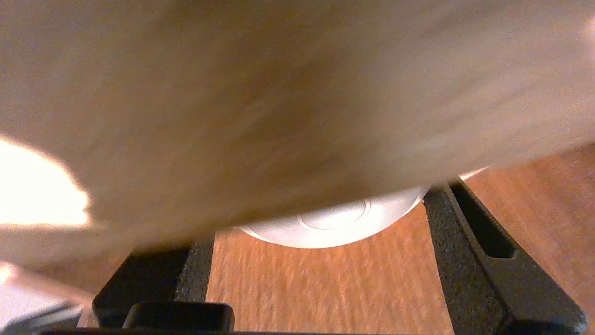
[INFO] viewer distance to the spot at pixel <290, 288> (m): 0.21
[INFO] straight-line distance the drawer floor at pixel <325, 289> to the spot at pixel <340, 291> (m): 0.01
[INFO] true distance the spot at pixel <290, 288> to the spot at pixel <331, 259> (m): 0.04
